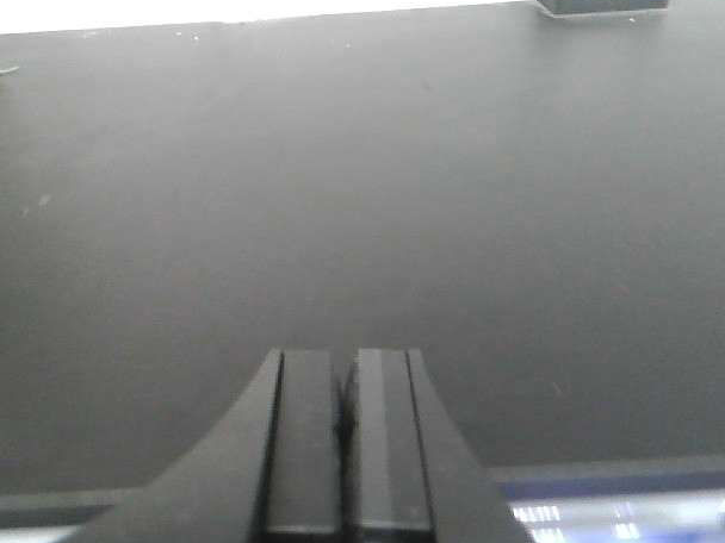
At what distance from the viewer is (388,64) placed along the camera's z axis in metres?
0.658

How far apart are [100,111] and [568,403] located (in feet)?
1.726

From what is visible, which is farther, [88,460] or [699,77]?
[699,77]

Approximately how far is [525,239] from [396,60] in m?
0.378

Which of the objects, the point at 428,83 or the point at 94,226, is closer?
the point at 94,226

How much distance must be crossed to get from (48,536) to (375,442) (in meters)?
0.231

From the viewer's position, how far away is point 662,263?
1.173 feet

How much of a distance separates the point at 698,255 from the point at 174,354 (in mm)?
314

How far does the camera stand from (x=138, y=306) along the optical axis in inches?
13.61

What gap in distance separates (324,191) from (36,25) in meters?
0.705

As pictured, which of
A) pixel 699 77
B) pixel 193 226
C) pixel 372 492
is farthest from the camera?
pixel 699 77

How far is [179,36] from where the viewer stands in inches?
32.26

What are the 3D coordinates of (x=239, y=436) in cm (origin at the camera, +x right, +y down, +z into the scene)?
(-1.8, 2.4, 8.8)

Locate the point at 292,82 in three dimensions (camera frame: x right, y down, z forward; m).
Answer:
(-0.076, -0.207, 0.635)

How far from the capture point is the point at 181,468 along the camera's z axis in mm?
80

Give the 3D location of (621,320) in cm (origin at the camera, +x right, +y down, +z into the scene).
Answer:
(13.6, 2.6, 31.7)

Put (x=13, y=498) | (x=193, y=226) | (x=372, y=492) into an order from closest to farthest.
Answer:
(x=372, y=492)
(x=13, y=498)
(x=193, y=226)

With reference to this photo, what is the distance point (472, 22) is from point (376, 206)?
0.493m

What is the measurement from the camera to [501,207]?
0.405 m

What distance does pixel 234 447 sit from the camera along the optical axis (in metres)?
0.085

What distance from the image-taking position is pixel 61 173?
0.486 meters

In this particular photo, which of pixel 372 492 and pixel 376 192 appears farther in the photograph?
pixel 376 192

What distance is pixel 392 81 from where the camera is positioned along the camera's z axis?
2.009ft
